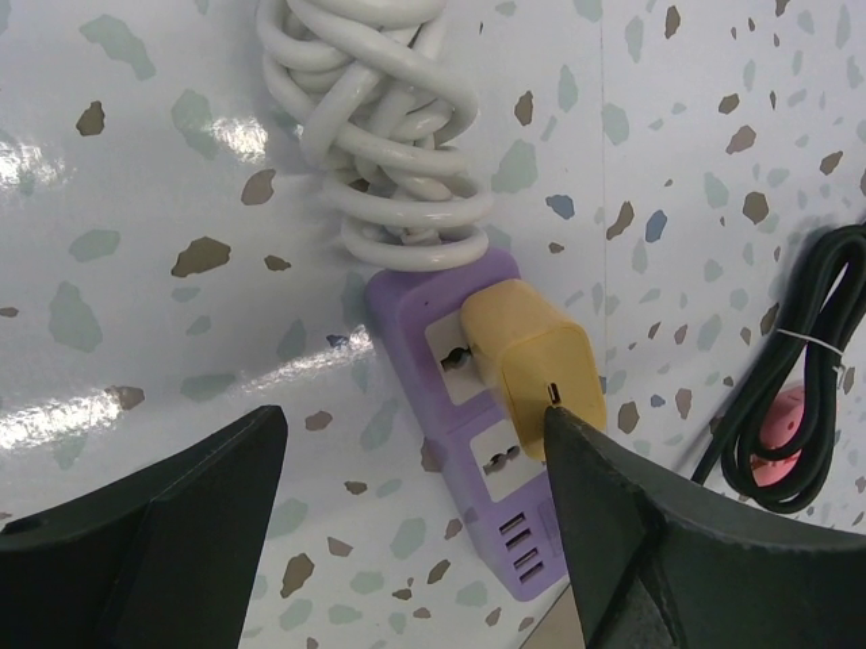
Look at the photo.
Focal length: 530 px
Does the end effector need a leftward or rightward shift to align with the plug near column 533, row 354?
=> Right.
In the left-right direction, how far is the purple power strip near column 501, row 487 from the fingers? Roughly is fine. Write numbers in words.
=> Right: three centimetres.
